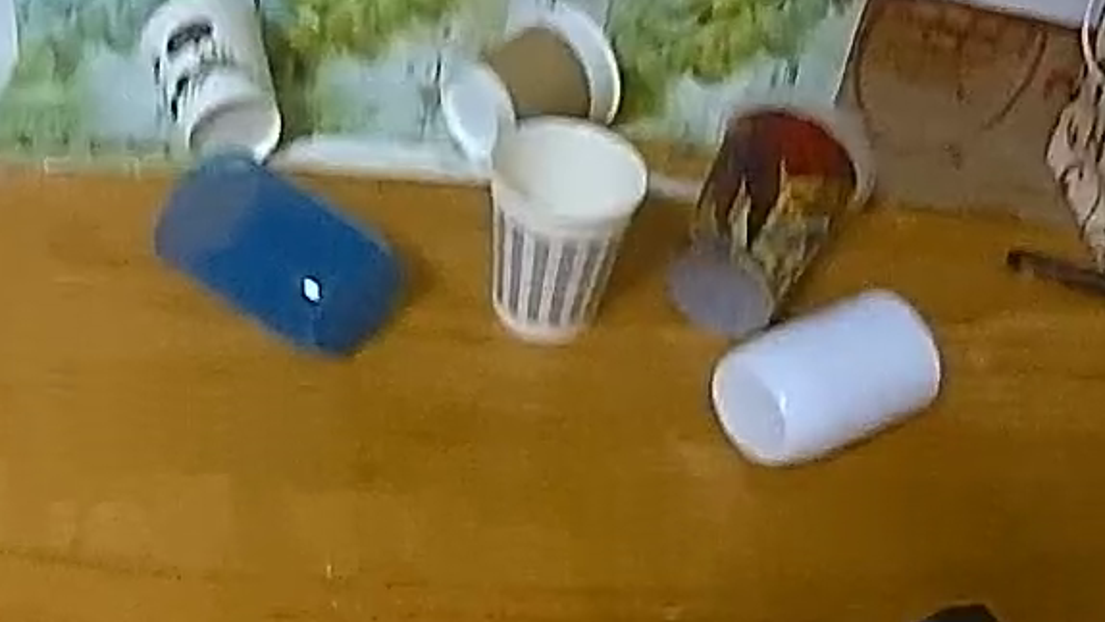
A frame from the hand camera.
Operator: I need the width of the white cup located at <572, 189>.
Options: 0.5 inches | 1.1 inches | 4.9 inches | 2.3 inches
Robot: 2.3 inches
Operator: From where this photo was taken, how far away is the white cup located at <572, 189>?
Options: 38.1 inches | 20.5 inches
Robot: 20.5 inches
Operator: length the white cup located at <572, 189> please
Options: 4.0 inches | 5.6 inches | 8.0 inches
Robot: 4.0 inches
